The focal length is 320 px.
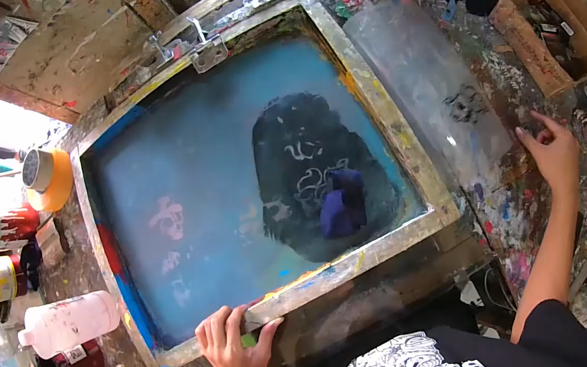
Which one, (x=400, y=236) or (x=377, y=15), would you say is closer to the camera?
(x=400, y=236)

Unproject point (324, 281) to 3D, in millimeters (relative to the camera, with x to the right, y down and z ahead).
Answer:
(40, 130, 402)

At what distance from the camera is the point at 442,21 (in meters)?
0.486

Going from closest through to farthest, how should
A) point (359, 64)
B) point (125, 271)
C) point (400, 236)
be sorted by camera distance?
point (400, 236)
point (359, 64)
point (125, 271)

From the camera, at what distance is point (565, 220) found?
0.314 metres

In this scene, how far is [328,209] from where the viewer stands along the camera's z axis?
17.12 inches

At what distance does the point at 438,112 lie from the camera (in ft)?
1.562

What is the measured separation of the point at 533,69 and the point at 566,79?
0.079 m

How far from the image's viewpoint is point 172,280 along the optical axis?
0.477m

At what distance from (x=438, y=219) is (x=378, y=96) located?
7.54 inches

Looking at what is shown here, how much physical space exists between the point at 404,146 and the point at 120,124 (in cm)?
49.1

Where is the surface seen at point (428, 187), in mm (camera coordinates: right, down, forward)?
(179, 4, 393)

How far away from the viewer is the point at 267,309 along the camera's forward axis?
41.0 centimetres

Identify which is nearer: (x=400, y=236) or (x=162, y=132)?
(x=400, y=236)

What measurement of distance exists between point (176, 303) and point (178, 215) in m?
0.142

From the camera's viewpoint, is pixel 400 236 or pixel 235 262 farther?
pixel 235 262

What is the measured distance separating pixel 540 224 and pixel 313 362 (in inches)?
18.80

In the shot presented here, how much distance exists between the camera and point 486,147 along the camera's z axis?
0.458 metres

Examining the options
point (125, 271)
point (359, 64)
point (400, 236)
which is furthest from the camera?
point (125, 271)

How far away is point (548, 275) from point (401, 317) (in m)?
0.243

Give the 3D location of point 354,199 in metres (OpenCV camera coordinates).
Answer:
(0.084, 0.021, 0.429)

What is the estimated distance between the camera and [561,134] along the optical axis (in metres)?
0.340

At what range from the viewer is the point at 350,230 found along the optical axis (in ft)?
1.411
